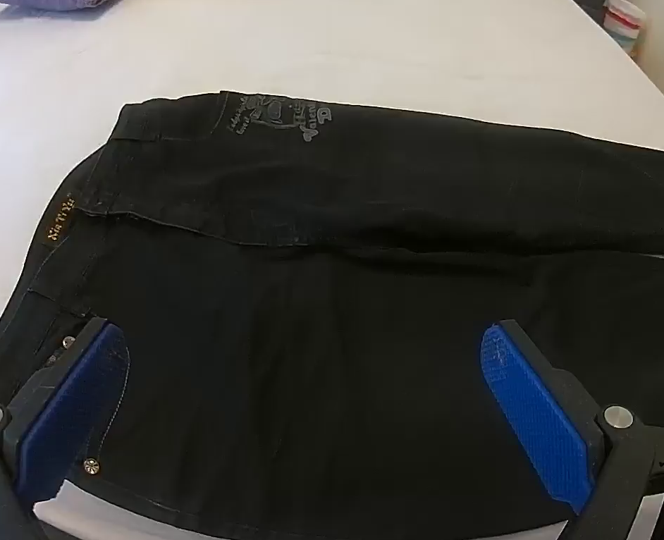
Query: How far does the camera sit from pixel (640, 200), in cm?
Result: 42.5 cm
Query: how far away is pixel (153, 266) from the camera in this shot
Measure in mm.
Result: 357 mm
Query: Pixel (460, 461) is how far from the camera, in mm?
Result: 280 mm
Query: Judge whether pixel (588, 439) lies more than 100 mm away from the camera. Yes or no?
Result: no
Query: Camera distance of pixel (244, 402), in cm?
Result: 29.6 cm
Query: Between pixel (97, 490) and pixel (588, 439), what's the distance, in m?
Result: 0.299 m
